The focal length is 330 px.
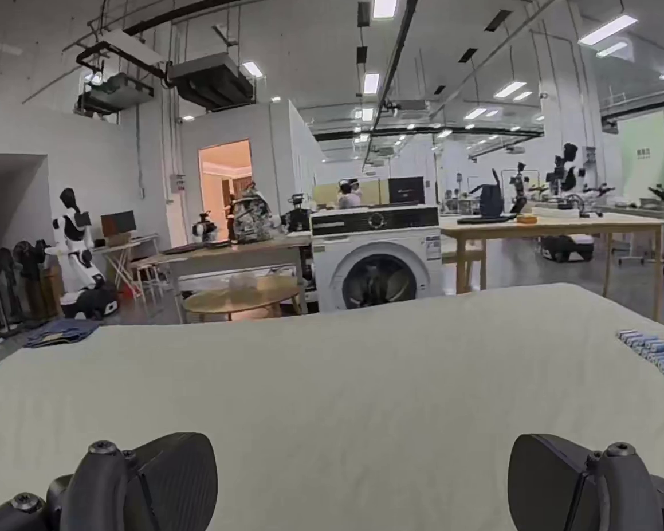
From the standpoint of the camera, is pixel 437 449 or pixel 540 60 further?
pixel 540 60

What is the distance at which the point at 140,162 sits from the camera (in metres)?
5.532

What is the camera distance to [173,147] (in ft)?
19.312

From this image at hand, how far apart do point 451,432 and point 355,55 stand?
31.025 feet

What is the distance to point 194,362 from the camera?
0.725m

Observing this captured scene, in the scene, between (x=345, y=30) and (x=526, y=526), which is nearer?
(x=526, y=526)

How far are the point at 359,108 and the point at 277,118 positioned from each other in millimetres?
3093

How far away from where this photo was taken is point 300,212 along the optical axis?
2.833 meters

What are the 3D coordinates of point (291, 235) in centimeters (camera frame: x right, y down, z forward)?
(-22.8, -17.0, 181.3)

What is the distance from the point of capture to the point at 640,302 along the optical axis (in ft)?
6.429

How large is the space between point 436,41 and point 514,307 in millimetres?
9050

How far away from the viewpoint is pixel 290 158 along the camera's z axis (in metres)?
6.254

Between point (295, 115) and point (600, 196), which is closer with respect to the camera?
point (600, 196)

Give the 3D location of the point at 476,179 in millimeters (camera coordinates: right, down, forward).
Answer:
(3665, -2269, 7625)

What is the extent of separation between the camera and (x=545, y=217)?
1.539m

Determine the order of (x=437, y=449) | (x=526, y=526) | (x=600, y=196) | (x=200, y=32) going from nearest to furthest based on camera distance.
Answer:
(x=526, y=526) < (x=437, y=449) < (x=600, y=196) < (x=200, y=32)

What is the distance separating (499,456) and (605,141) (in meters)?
7.394

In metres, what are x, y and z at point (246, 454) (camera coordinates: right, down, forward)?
(-0.130, 0.270, 0.411)

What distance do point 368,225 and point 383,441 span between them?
3.632ft

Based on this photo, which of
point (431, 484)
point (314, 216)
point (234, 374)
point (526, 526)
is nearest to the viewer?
point (526, 526)

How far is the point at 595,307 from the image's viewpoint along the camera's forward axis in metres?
0.724

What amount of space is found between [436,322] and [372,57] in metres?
9.074

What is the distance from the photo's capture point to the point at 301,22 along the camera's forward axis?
20.066ft
